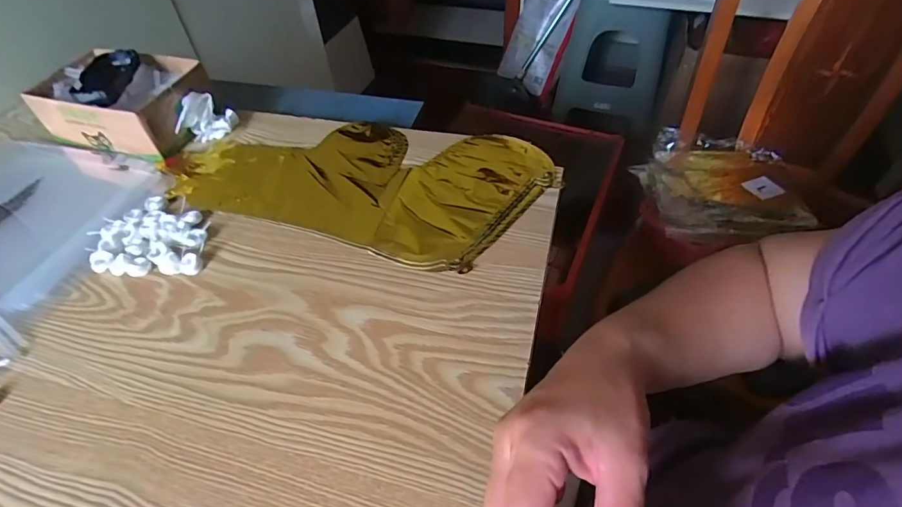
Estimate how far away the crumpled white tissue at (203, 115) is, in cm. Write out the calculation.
Edge pixels: (176, 119), (238, 119)
Real size ≈ 7.9 cm
Apparent size = 238 − 176 = 62 px
Focal length ≈ 460 px
Distance from the camera = focal length × real size / apparent size = 460 × 7.9 / 62 = 58.6 cm
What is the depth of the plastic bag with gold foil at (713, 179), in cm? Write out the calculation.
Edge pixels: (631, 171), (812, 213)
Real size ≈ 33.7 cm
Apparent size = √((812 − 631)² + (213 − 171)²) = 186 px
Distance from the camera = focal length × real size / apparent size = 460 × 33.7 / 186 = 83.3 cm
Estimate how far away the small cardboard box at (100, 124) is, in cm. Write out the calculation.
Edge pixels: (22, 99), (208, 81)
Real size ≈ 24.2 cm
Apparent size = √((208 − 22)² + (99 − 81)²) = 187 px
Distance from the camera = focal length × real size / apparent size = 460 × 24.2 / 187 = 59.5 cm
